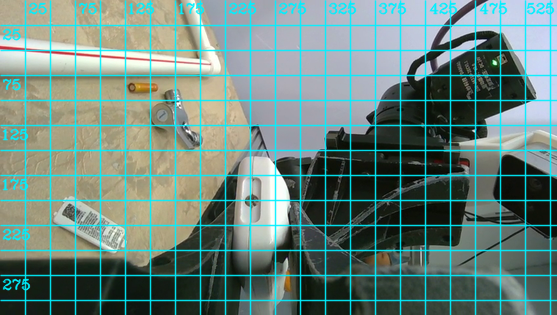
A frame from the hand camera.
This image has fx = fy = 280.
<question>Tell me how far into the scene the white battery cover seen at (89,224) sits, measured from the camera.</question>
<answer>8.7 inches</answer>
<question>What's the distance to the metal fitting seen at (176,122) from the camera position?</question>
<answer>13.3 inches</answer>
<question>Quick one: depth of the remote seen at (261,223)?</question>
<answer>3.9 inches</answer>
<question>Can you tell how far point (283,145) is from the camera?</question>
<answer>30.8 inches</answer>
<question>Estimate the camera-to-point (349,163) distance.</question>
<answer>7.8 inches</answer>
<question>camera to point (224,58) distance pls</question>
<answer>27.6 inches</answer>
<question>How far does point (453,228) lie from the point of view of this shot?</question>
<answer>7.4 inches</answer>
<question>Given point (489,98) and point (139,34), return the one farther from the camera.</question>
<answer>point (139,34)</answer>
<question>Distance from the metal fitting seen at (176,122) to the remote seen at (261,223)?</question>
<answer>10.9 inches</answer>
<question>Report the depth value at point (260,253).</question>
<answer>3.7 inches</answer>
